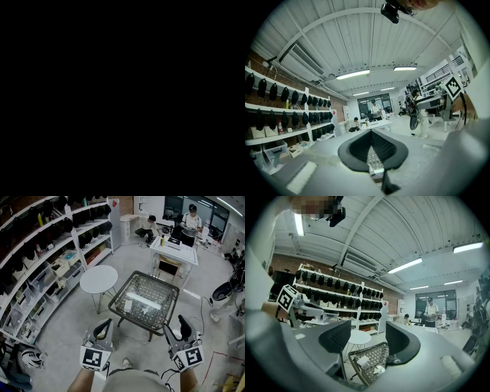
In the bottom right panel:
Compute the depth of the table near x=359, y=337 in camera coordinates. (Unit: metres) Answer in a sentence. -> The range from the camera to the table near x=359, y=337 is 0.85 m.
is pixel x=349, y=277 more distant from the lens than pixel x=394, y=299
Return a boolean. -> false
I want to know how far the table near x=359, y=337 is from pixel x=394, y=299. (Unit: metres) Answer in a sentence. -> Measured point to point, the table near x=359, y=337 and pixel x=394, y=299 are 3.82 m apart.
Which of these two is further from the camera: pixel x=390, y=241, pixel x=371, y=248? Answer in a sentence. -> Of the pair pixel x=390, y=241 and pixel x=371, y=248, the one farther out is pixel x=371, y=248.
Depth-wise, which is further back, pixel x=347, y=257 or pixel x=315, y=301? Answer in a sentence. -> Comparing pixel x=347, y=257 with pixel x=315, y=301, the object at greater depth is pixel x=347, y=257.
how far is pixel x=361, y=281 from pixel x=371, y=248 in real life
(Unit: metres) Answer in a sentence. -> From pixel x=371, y=248 to pixel x=361, y=281 it is 1.48 m.
